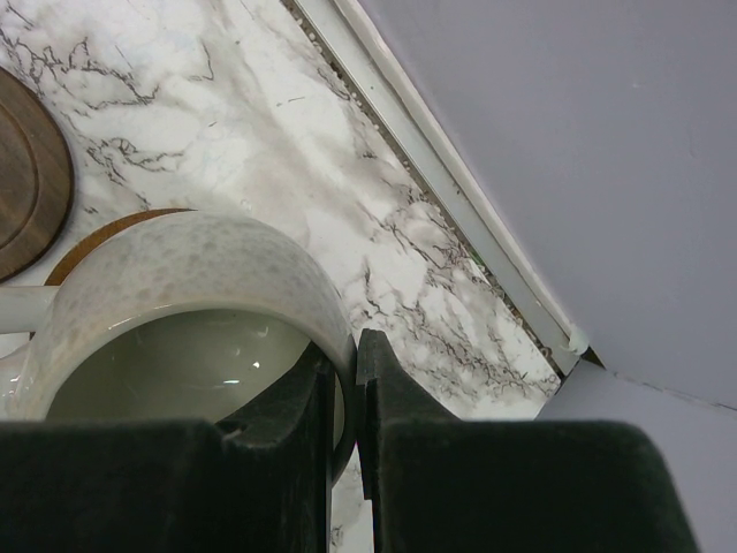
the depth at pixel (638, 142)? 7.5 in
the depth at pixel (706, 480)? 11.2 in
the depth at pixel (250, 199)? 8.4 in
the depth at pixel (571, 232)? 10.5 in
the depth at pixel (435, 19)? 8.2 in
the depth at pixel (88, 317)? 3.9 in
